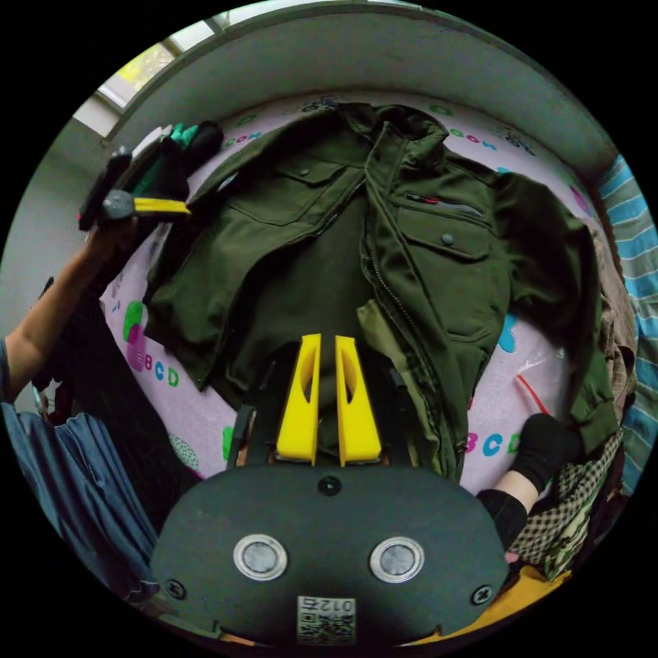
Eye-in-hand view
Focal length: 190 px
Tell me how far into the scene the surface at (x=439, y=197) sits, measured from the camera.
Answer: about 22.4 cm
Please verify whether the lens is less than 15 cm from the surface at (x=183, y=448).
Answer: no
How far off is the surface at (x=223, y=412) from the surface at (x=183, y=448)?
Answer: about 18.5 cm
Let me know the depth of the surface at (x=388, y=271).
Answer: about 18.3 cm
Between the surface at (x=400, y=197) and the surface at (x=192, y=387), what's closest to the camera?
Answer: the surface at (x=400, y=197)
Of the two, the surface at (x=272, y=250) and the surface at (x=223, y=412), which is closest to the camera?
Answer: the surface at (x=272, y=250)
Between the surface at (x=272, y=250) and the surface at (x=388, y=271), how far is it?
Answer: about 15.0 cm
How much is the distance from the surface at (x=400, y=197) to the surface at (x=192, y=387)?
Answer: about 51.5 cm
